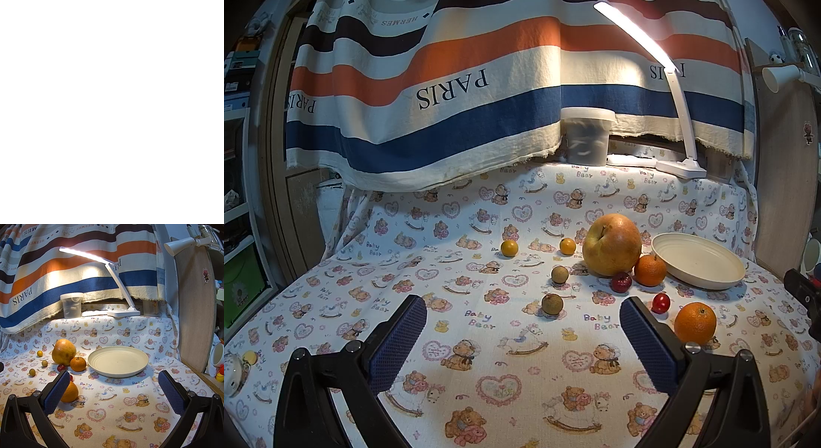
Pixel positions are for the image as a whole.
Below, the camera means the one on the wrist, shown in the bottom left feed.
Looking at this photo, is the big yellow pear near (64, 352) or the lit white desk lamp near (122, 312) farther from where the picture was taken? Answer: lit white desk lamp
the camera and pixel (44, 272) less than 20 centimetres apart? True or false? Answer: False
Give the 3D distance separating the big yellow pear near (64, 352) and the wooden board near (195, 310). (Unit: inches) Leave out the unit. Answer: 18
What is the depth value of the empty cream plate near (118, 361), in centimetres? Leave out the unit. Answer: 35
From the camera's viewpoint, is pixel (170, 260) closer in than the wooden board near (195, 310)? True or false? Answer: False
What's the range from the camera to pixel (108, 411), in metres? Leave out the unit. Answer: 0.16
